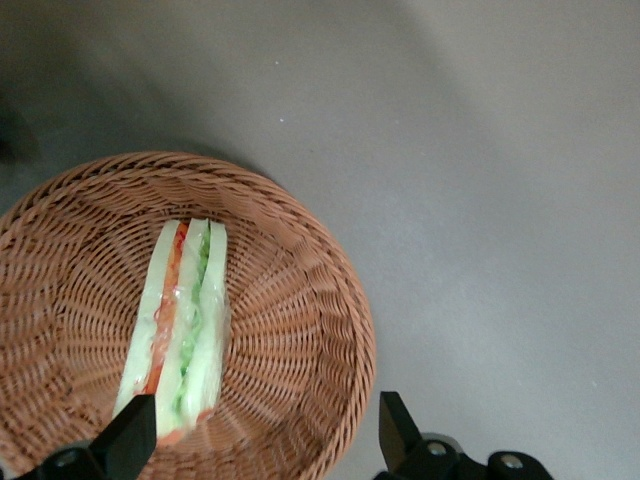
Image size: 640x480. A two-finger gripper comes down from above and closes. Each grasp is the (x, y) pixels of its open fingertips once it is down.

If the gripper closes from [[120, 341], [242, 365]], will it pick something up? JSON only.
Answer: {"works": true}

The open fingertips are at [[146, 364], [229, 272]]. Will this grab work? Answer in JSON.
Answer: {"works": false, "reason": "finger_hits_object"}

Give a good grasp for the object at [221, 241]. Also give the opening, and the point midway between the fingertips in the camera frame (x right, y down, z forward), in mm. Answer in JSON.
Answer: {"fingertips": [[127, 313], [241, 330]], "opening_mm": 79, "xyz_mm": [-96, 54, 271]}

